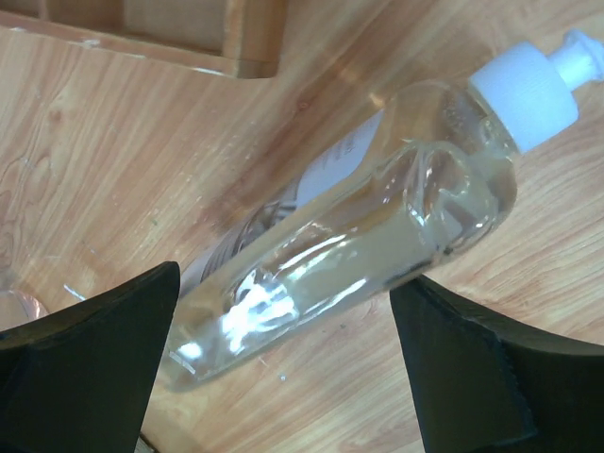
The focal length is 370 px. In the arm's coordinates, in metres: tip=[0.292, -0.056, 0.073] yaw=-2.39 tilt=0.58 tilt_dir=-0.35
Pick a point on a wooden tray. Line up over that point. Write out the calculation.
Wooden tray: at (214, 37)
Going straight down, the gripper lands at: (283, 272)
Offset right in the image ≈ -0.053 m
Offset up in the image ≈ 0.094 m
Image right, in the arm's axes = (cos(yaw), sin(yaw)) = (cos(-2.39), sin(-2.39)) = (-0.731, -0.683)
Image up, in the arm's axes = (-sin(yaw), cos(yaw)) = (0.683, -0.731)
Move = offset right × image right + offset up × image up = -0.053 × (-0.731, -0.683) + 0.094 × (0.683, -0.731) = (0.103, -0.033) m
New position = tip + move = (0.292, -0.056) + (0.103, -0.033) = (0.395, -0.089) m
Distance to move = √(0.103² + (-0.033)²) = 0.108 m
Lined up already (within 0.02 m)? 0.108 ≥ 0.02, so no
